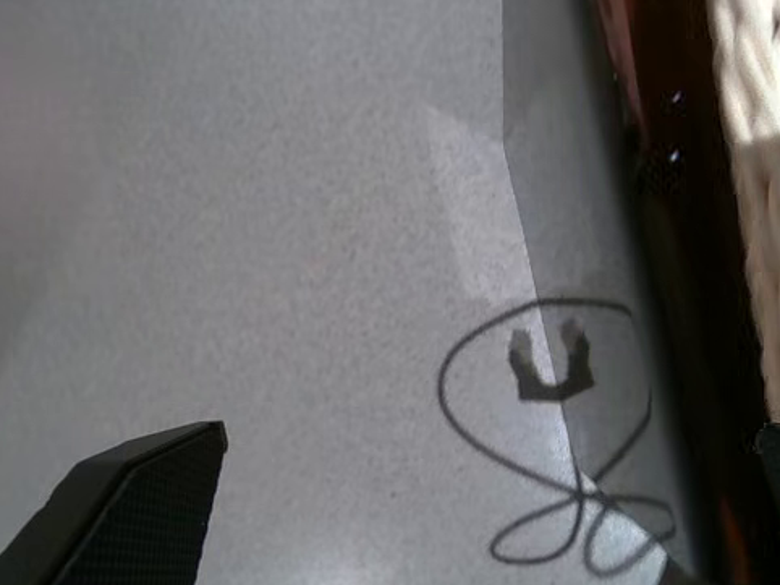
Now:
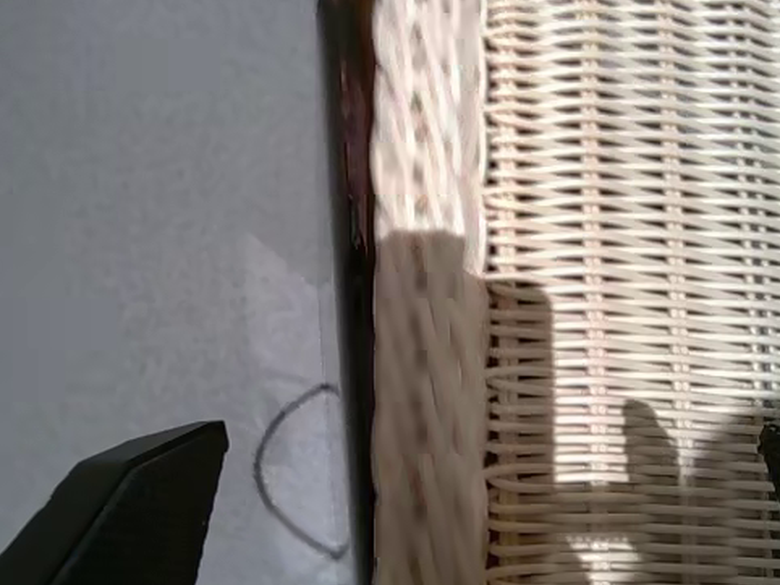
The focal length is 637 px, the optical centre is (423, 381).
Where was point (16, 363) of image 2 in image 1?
[246, 271]
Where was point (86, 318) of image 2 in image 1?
[296, 219]
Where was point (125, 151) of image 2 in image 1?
[302, 55]
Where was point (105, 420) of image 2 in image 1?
[327, 308]
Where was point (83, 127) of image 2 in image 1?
[263, 43]
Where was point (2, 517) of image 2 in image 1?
[257, 407]
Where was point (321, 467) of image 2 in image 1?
[532, 320]
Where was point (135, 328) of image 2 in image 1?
[339, 219]
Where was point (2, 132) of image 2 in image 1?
[198, 68]
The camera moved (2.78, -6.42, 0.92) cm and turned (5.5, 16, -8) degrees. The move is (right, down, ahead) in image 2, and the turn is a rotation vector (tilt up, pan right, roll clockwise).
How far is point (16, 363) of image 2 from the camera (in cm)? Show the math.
Same point in image 1: (246, 271)
Lens distortion: small
Without the rotation = (246, 271) rotated by (-5.5, -16, 8) degrees = (53, 284)
Shift in y = 284 − 363 = -79 px
Pixels from centre = 284 − 381 = -97 px
Depth = (focal length × move down − pixels from centre × move ahead) ÷ shift = (637 × (-6.42) − (-97) × 0.92) ÷ (-79) = (-4089.54 − (-89.24)) ÷ (-79) = -4000.3 ÷ (-79) = 50.6 cm
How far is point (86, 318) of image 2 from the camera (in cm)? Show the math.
Same point in image 1: (296, 219)
Lens distortion: small
Without the rotation = (296, 219) rotated by (-5.5, -16, 8) degrees = (123, 240)
Shift in y = 240 − 318 = -78 px
Pixels from centre = 240 − 381 = -141 px
Depth = (focal length × move down − pixels from centre × move ahead) ÷ shift = (637 × (-6.42) − (-141) × 0.92) ÷ (-78) = (-4089.54 − (-129.72)) ÷ (-78) = -3959.82 ÷ (-78) = 50.8 cm
